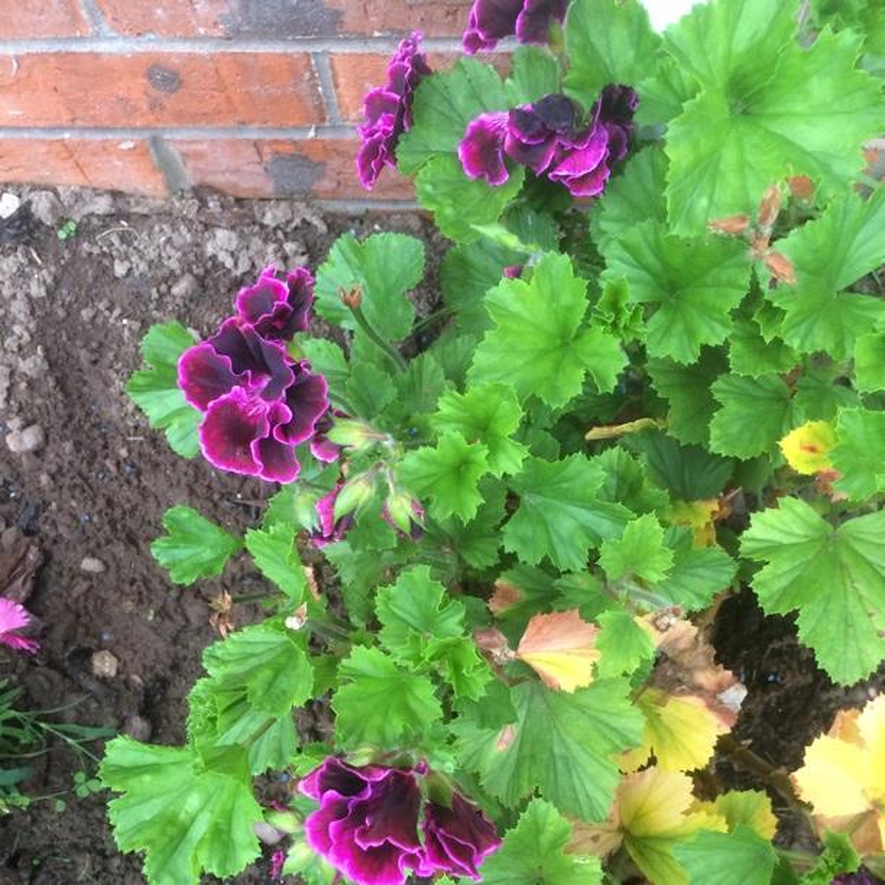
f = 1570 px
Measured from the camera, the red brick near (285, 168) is 107 cm away.
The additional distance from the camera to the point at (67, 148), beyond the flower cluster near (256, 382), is 34 cm.
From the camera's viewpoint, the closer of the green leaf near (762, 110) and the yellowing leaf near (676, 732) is the green leaf.
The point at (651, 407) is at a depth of 89 cm.
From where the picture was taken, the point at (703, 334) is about 77 cm away.
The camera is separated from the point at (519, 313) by 76 cm.
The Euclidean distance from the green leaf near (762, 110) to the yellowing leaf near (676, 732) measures 33 cm.
